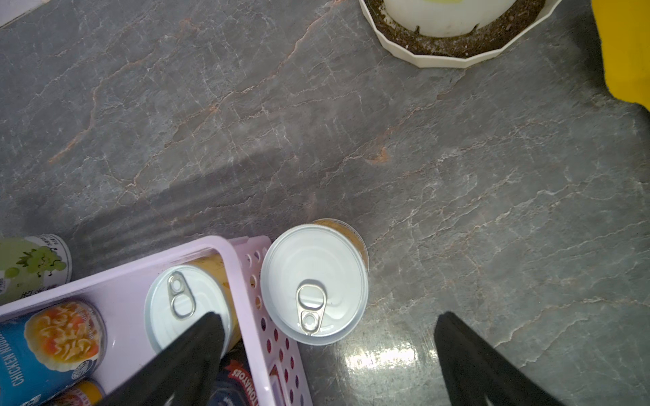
In the left-right direction, the blue Progresso can at (x=73, y=345) is displaced from the claw by 10.0 in to the left.
The TCP must translate sideways to align with the white-topped can at (x=315, y=267), by 0.3 in to the left.
